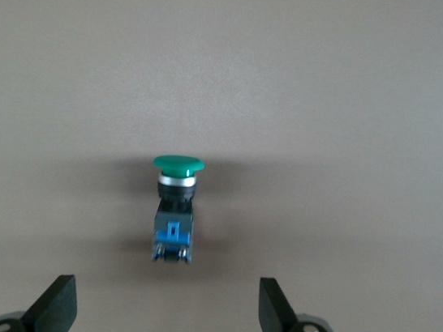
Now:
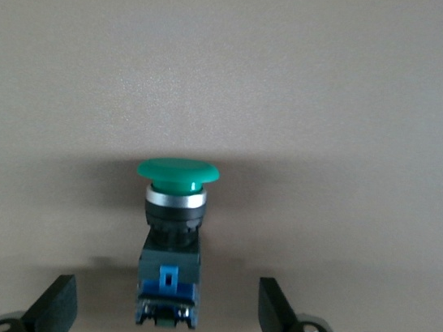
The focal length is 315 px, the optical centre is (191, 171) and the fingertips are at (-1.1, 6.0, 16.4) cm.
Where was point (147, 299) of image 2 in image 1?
[160, 243]
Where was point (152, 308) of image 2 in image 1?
[163, 249]
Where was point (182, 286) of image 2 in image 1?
[182, 234]
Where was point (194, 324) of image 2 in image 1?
[189, 260]
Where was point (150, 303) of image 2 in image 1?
[162, 246]
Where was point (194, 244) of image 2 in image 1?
[189, 209]
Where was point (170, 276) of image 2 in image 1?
[174, 228]
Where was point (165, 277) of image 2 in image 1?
[171, 229]
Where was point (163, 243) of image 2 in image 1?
[169, 208]
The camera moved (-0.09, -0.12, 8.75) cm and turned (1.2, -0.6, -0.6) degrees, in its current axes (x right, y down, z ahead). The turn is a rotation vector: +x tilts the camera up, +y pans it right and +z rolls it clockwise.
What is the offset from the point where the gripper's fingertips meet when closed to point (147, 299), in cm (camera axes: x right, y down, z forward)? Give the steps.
Match in image 1: (160, 243)
Lens distortion: small
Without the rotation = (160, 243) rotated by (-1.2, 0.6, 0.6) degrees = (162, 250)
Shift in y = 250 - 299 = -49 px
Pixels from centre = 250 - 171 = 79 px
Depth = (focal length * move down - pixels from centre * move ahead) / shift = (315 * (-0.12) - 79 * 8.75) / (-49) = (-37.8 - 691.25) / (-49) = -729.05 / (-49) = 14.9 cm
Right of the camera = (x - centre x) * depth / focal length = (147 - 191) * 14.9 / 315 = -2.1 cm
Down from the camera = (y - centre y) * depth / focal length = (299 - 171) * 14.9 / 315 = 6.1 cm
Offset = (right, down, depth) - fingertips = (-2.1, 6.1, 14.9) - (-1.1, 6.0, 16.4) = (-1.0, 0.1, -1.5) cm
Between the fingers? yes
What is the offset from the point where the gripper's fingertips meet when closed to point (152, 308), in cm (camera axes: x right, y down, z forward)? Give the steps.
Match in image 1: (163, 249)
Lens distortion: small
Without the rotation = (163, 249) rotated by (-1.2, 0.6, 0.6) degrees = (165, 256)
Shift in y = 256 - 308 = -52 px
Pixels from centre = 256 - 171 = 85 px
Depth = (focal length * move down - pixels from centre * move ahead) / shift = (315 * (-0.12) - 85 * 8.75) / (-52) = (-37.8 - 743.75) / (-52) = -781.55 / (-52) = 15.0 cm
Right of the camera = (x - centre x) * depth / focal length = (152 - 191) * 15.0 / 315 = -1.9 cm
Down from the camera = (y - centre y) * depth / focal length = (308 - 171) * 15.0 / 315 = 6.5 cm
Offset = (right, down, depth) - fingertips = (-1.9, 6.5, 15.0) - (-1.1, 6.0, 16.4) = (-0.8, 0.5, -1.4) cm
Between the fingers? yes
